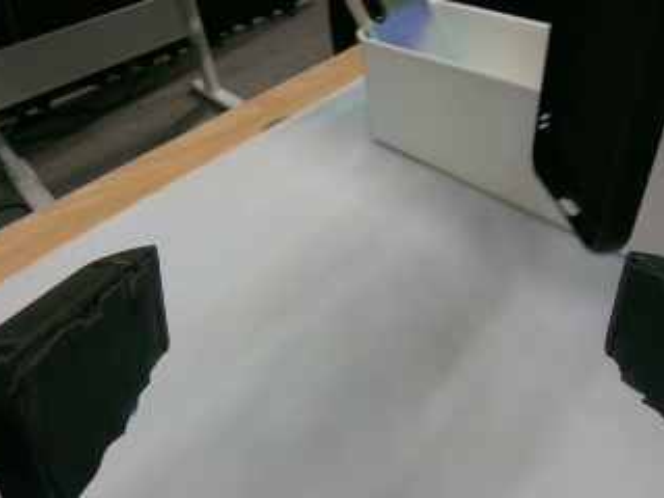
**Question:** Taking depth into account, what's the distance between point column 650, row 303 and point column 638, row 54 (centimetres)?
**Answer:** 8.5

**Question:** Find a white rectangular open box. Give the pixel, then the depth in centimetres.
**Answer:** column 469, row 102, 30.4 centimetres

**Question:** Figure out whether point column 210, row 100 or point column 59, row 38 is nearer the camera.
**Answer:** point column 59, row 38

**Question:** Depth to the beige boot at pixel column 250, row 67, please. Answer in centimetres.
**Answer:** can't see any beige boot

